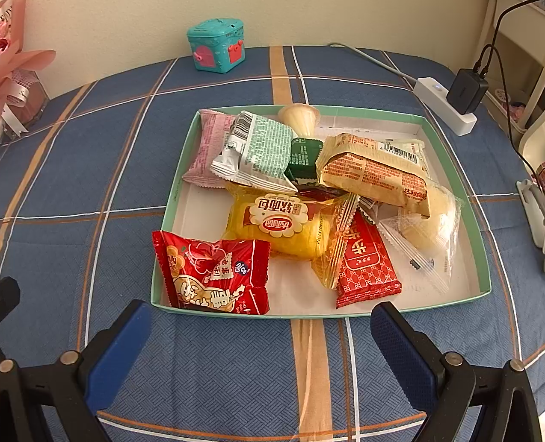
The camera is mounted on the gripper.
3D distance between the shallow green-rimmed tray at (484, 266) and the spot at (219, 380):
0.25 m
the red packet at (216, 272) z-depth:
0.16 m
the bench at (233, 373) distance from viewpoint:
0.17 m
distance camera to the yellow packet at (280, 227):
0.18 m
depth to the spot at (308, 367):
0.18 m
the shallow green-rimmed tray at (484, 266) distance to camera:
0.18 m
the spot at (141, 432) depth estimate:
0.14 m
